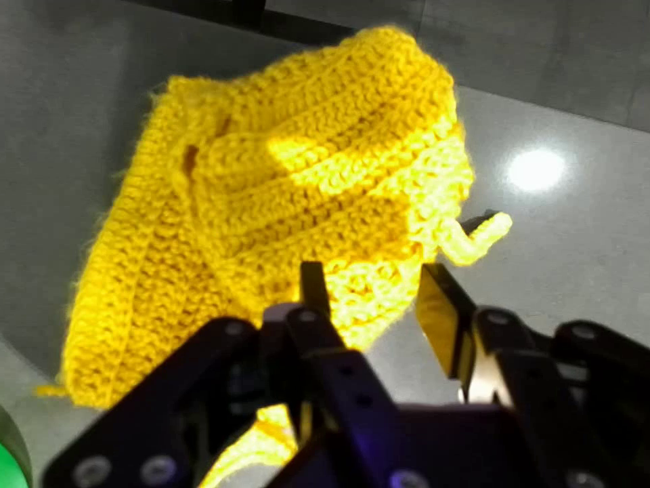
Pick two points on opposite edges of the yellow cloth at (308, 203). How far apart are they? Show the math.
True span ≈ 18.1 cm
Edges: (88, 257), (470, 164)
Span in the image = sqrt((470 - 88)^2 + (257 - 164)^2) = 393 px
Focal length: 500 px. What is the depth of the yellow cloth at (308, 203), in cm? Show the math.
Depth = focal length * true span / span in the image = 500 * 18.1 / 393 = 23.0 cm
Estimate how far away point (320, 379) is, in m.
0.094
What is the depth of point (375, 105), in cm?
22.1
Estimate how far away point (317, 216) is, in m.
0.215
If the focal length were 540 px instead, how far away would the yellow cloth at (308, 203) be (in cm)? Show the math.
Depth = focal length * true span / span in the image = 540 * 18.1 / 393 = 24.9 cm
